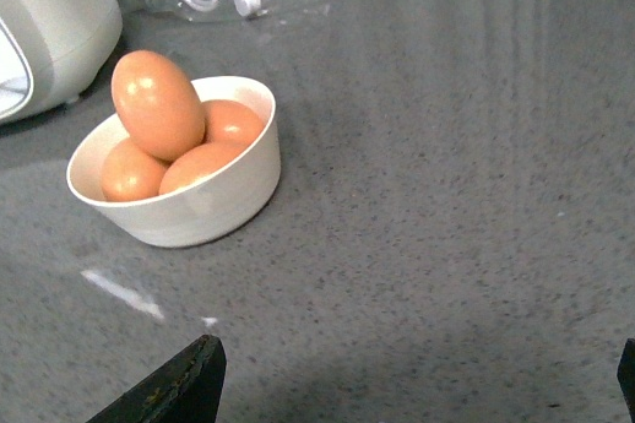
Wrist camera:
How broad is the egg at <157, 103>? 4.1 cm
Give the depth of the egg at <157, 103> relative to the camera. 24.7 cm
